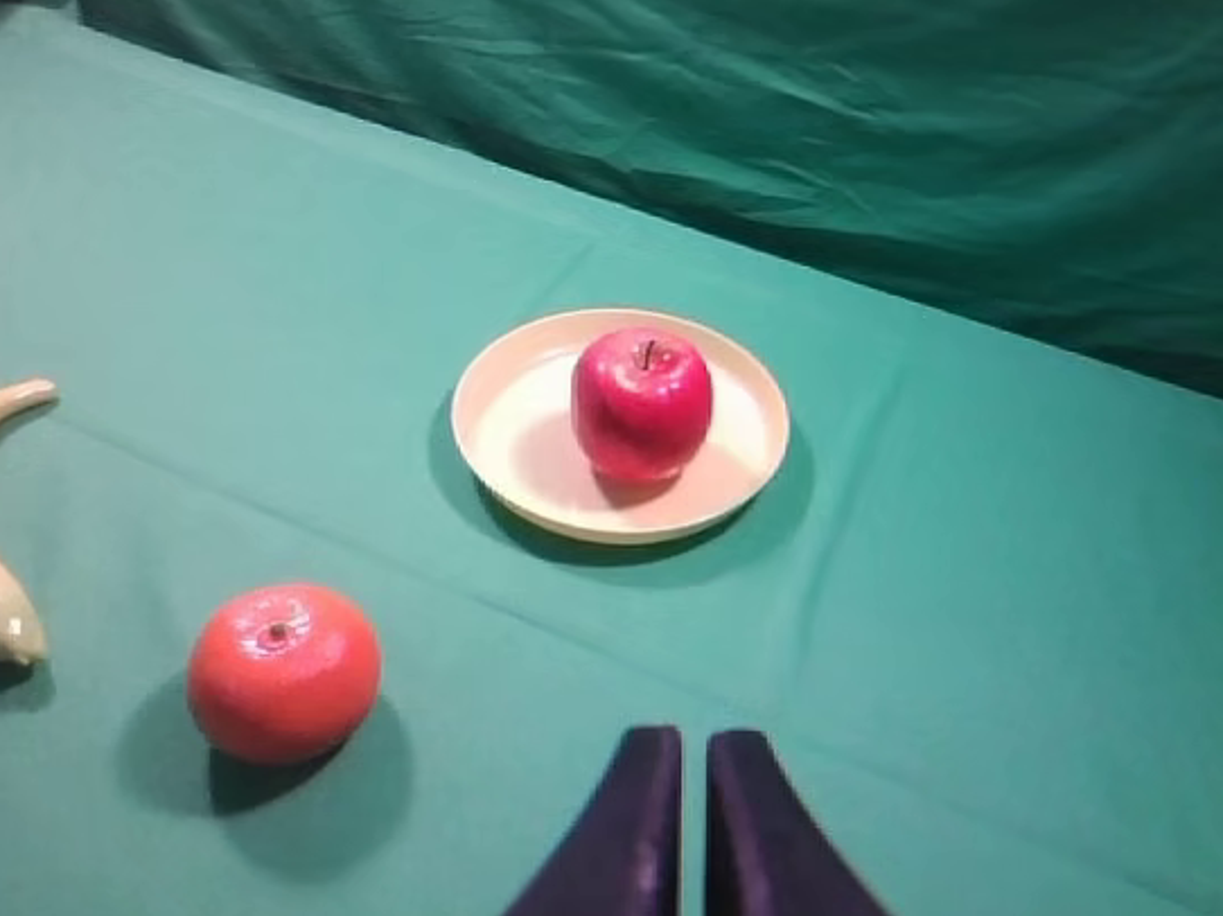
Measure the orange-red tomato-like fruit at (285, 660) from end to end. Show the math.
Physical size ≈ 7.3 cm
Opposite edges: (285, 585), (285, 765)
Size in pixels = 765 − 585 = 180 px
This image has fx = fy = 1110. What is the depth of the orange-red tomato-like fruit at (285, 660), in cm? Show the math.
Distance = focal length × physical size / size in pixels = 1110 × 7.3 / 180 = 45.0 cm
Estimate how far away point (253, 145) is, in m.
0.816
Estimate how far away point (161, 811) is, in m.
0.454
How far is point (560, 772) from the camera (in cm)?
48.0
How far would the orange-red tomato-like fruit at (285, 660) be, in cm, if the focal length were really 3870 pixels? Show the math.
Distance = focal length × physical size / size in pixels = 3870 × 7.3 / 180 = 156.9 cm
